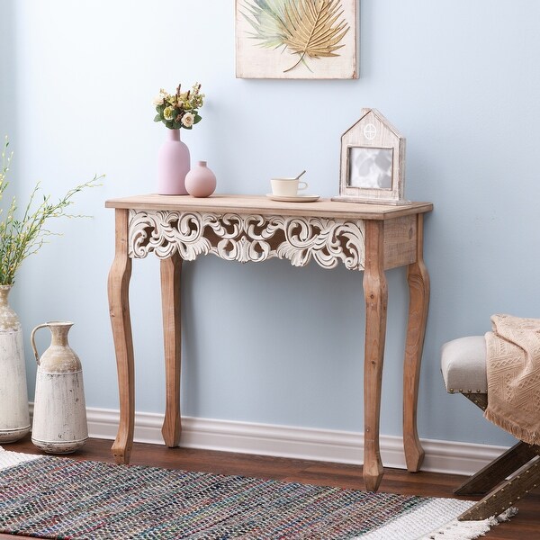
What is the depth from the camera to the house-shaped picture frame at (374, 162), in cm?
517.3
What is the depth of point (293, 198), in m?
5.164
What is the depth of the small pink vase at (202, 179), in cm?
542.4
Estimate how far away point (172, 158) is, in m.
5.620
